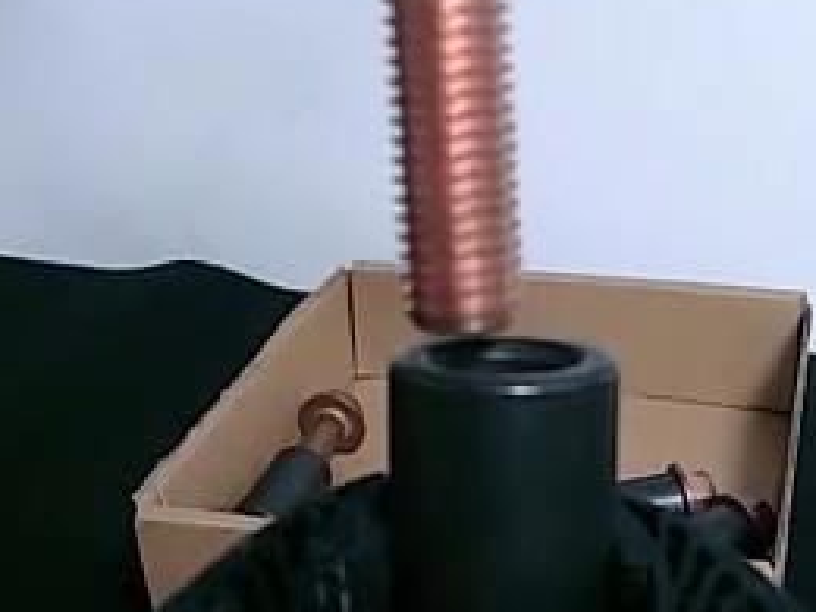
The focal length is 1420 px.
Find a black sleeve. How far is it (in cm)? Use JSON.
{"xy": [503, 566], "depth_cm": 11.2}
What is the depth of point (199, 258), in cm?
54.9
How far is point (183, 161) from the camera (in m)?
0.534
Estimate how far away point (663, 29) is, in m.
0.462
